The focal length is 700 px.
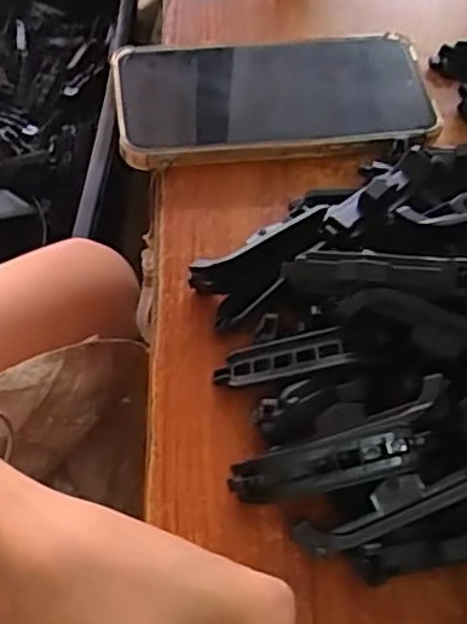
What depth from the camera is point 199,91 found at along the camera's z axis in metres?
0.392

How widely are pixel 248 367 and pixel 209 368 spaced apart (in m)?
0.017

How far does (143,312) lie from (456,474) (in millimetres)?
250

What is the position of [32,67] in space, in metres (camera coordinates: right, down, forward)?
(-0.257, -0.310, 0.907)

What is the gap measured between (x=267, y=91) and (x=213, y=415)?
0.195 meters

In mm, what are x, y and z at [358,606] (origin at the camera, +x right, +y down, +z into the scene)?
(47, 110, 258)

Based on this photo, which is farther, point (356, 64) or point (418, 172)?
point (356, 64)

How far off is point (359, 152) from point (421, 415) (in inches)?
6.60

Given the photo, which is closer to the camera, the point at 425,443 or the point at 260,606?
the point at 260,606

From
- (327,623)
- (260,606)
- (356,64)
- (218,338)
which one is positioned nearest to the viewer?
(260,606)

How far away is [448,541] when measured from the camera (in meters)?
0.260

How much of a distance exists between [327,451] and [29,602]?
0.129m

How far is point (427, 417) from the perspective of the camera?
10.62 inches

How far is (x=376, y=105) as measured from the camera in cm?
39.6

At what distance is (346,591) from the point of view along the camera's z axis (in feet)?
0.853

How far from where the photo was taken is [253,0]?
1.486 ft

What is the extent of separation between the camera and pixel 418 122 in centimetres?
39.5

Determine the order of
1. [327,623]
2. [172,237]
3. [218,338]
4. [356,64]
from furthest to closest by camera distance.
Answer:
[356,64]
[172,237]
[218,338]
[327,623]

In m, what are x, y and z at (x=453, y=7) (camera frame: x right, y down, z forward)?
(0.134, -0.187, 0.465)

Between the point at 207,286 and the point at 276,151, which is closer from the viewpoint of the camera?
the point at 207,286

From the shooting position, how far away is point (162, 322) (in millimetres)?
316

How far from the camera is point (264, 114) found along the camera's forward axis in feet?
1.271

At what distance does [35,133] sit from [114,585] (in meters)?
0.764
